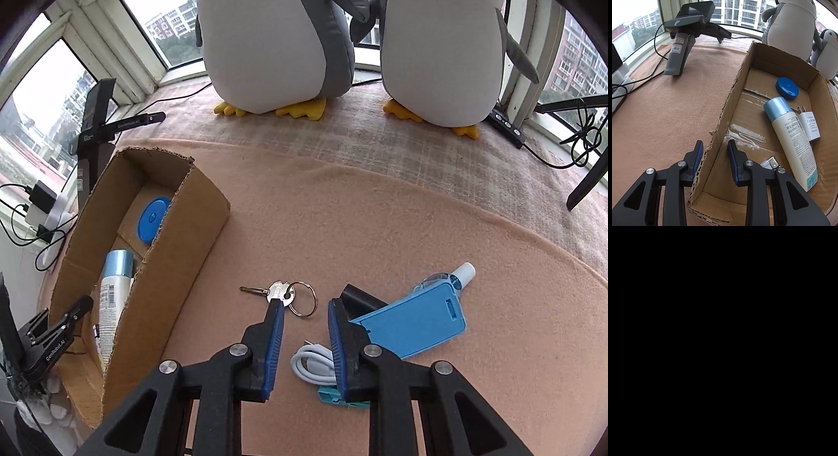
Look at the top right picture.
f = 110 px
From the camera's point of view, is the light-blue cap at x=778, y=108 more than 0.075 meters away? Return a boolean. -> True
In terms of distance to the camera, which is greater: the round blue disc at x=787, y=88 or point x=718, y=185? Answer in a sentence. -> Seen from the camera, of the round blue disc at x=787, y=88 and point x=718, y=185 the further one is the round blue disc at x=787, y=88.
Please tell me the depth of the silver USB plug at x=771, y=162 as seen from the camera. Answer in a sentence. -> The silver USB plug at x=771, y=162 sits 0.115 meters from the camera.
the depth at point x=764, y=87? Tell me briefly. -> Point x=764, y=87 is at a depth of 0.182 meters.
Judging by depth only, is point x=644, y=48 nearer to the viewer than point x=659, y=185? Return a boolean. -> False
